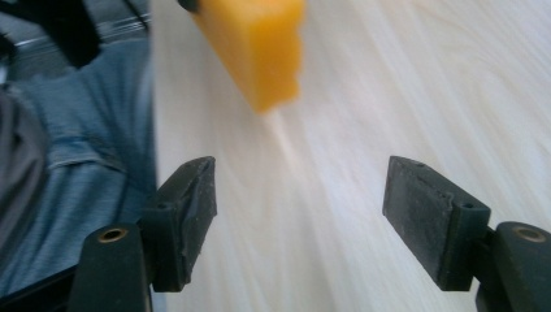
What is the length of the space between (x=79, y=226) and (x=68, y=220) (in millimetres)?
13

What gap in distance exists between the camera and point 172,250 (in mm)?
68

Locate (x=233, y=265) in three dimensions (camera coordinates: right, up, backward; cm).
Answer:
(-2.6, -6.8, -17.4)

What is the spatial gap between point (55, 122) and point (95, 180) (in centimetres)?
8.8

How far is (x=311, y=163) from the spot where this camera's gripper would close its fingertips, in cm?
8.6

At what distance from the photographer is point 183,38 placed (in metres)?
0.252

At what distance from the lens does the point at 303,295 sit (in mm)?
164

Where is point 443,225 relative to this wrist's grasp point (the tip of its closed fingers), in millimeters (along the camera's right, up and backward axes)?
(34, -11, 41)

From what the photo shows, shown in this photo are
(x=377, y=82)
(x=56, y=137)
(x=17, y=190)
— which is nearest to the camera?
(x=377, y=82)

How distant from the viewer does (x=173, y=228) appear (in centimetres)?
6.7

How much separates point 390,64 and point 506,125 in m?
0.092

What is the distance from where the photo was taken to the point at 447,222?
2.77 inches

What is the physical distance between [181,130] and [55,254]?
16.8 cm

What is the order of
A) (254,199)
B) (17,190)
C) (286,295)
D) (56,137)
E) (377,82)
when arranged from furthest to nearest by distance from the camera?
(56,137) → (17,190) → (377,82) → (254,199) → (286,295)

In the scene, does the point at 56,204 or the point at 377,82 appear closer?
the point at 377,82

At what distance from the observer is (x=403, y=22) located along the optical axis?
0.243 m

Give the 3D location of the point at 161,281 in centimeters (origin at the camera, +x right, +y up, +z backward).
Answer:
(-2.8, -3.1, -7.0)

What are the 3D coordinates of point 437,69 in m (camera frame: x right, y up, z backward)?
(0.128, 0.068, -0.222)

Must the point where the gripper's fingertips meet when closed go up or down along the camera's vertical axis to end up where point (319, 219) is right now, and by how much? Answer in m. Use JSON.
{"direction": "down", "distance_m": 0.034}

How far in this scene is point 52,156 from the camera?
0.927 ft

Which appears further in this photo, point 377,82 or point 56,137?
point 56,137

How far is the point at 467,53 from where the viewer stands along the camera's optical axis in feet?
0.741

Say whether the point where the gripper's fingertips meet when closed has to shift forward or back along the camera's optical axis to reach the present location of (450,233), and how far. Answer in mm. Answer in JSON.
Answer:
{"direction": "back", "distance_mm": 42}

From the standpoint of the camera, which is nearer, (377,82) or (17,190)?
(377,82)

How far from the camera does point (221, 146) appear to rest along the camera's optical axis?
20.7 centimetres

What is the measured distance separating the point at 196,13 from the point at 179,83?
0.257 ft

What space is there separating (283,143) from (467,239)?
0.475 feet
